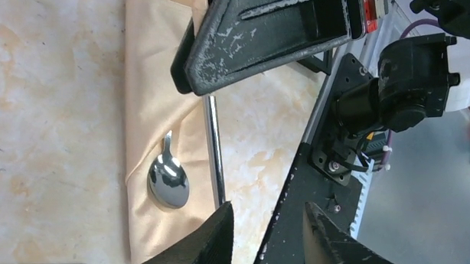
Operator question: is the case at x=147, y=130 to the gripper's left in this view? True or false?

True.

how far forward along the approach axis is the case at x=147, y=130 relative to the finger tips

12.3 centimetres from the fingertips.

